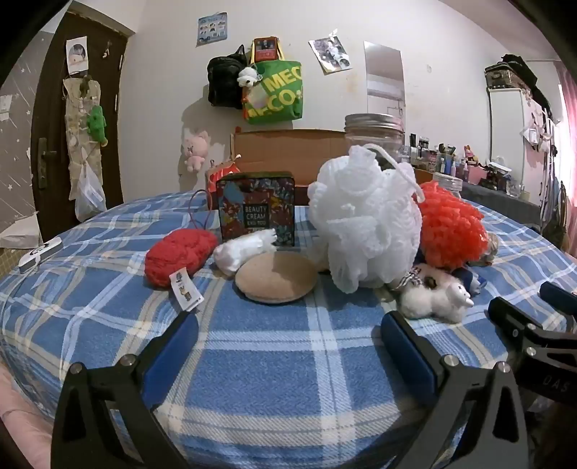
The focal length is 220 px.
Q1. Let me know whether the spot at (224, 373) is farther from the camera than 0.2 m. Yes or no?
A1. no

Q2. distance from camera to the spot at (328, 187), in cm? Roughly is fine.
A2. 12 cm

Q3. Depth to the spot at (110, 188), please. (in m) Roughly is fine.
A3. 1.12 m

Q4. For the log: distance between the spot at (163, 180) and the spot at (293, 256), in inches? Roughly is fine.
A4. 59 in

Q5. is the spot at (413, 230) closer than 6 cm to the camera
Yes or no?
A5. no

